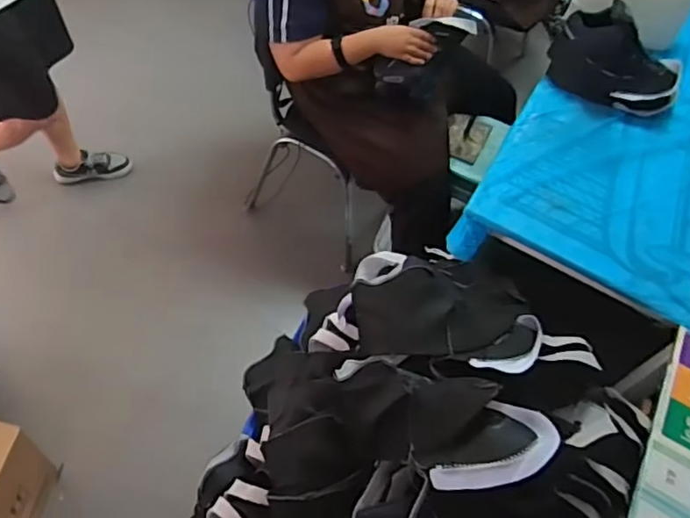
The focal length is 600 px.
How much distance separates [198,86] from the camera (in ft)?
6.74

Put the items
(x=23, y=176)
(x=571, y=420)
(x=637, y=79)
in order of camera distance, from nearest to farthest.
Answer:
(x=571, y=420)
(x=637, y=79)
(x=23, y=176)

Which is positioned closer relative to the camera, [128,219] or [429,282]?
[429,282]

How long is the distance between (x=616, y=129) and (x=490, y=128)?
0.39 metres

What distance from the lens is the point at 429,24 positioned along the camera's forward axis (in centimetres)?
145.9

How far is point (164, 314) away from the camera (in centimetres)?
219.9

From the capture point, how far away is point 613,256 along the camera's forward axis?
1.22 metres

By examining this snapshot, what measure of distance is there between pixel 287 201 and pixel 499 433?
1.24 metres

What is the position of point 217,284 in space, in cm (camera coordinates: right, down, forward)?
(-48.3, 9.4, 218.8)

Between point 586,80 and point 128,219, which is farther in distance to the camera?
point 128,219

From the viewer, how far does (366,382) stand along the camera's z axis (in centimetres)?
86.1

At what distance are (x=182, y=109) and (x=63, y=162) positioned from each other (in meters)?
0.46

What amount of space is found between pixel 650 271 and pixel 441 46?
2.283ft

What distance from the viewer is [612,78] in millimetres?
1417

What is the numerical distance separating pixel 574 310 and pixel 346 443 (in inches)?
27.61

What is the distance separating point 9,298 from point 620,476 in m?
1.86

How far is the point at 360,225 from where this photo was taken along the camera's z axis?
203.7cm

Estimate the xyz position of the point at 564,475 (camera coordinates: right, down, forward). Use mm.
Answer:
(350, 352, 1066)

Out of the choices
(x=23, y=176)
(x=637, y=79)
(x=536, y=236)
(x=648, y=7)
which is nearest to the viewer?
(x=536, y=236)

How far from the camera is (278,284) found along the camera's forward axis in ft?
7.02

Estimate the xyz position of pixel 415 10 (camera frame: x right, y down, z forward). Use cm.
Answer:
(17.7, -65.8, 158.5)

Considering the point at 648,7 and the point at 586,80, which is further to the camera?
the point at 648,7

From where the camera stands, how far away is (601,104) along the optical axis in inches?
56.75
